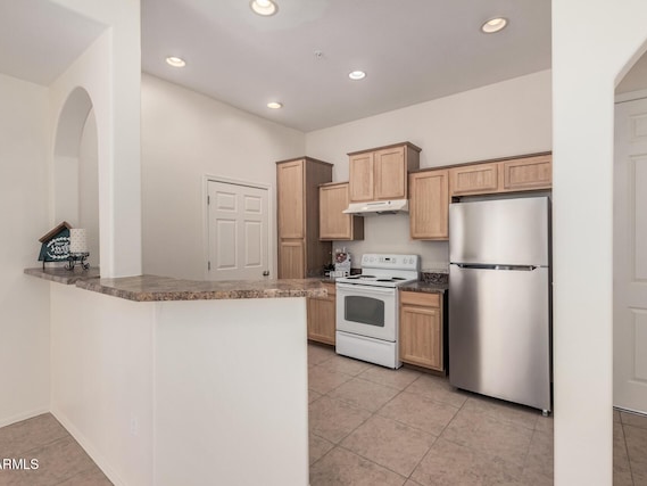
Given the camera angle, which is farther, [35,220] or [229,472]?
[35,220]

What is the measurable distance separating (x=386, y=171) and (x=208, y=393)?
3.03 m

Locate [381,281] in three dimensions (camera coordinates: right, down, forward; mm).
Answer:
(650, 434, 3662)

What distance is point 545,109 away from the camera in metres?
3.19

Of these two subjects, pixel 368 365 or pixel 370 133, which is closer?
pixel 368 365

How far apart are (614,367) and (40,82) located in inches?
201

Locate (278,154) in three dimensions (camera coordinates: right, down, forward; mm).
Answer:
(-641, -1246, 4579)

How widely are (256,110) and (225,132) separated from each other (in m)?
0.53

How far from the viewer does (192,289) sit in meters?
1.42

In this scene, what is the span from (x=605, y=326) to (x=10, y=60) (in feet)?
12.4

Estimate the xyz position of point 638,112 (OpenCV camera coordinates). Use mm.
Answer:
(2464, -1023, 2565)

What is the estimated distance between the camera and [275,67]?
3.08m

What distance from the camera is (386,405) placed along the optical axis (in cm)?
271

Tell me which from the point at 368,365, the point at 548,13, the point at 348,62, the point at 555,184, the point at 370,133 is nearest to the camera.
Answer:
the point at 555,184

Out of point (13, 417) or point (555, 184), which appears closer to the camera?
point (555, 184)

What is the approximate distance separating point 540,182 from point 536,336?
1.35 m

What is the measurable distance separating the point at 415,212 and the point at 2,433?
12.9ft

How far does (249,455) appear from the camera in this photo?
1.58 m

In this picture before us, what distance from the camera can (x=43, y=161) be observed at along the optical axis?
2.59m

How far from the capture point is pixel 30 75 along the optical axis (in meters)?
2.43

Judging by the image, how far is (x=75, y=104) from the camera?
2406 mm

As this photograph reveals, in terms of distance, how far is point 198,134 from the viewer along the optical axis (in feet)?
11.8

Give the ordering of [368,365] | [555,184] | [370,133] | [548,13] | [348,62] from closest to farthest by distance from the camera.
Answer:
[555,184] < [548,13] < [348,62] < [368,365] < [370,133]
